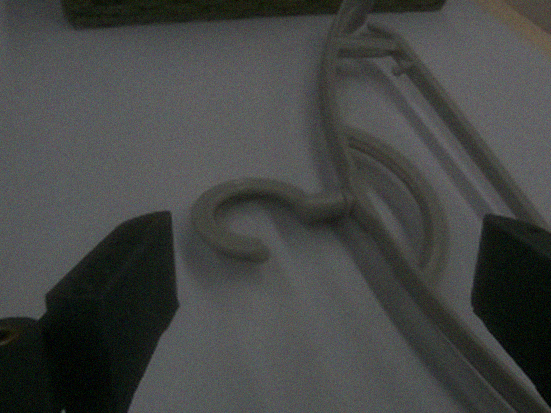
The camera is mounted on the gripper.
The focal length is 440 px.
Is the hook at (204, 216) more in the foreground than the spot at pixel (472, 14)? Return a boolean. True
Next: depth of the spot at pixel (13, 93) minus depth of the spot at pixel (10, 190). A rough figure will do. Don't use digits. Fifty-four millimetres.
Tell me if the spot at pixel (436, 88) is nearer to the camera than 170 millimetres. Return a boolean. False
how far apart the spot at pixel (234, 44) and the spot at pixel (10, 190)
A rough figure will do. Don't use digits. Two hundred nine millimetres.
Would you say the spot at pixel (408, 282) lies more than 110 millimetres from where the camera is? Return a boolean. True
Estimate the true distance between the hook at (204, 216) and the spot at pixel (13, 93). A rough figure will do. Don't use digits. One hundred sixty-nine millimetres.
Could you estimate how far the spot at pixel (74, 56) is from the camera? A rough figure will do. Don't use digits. Three hundred twenty-four millimetres.
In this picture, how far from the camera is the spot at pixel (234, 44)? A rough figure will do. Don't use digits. Three hundred sixty-three millimetres.
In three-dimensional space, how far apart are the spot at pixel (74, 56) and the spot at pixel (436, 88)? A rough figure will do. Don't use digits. Two hundred seventy millimetres.
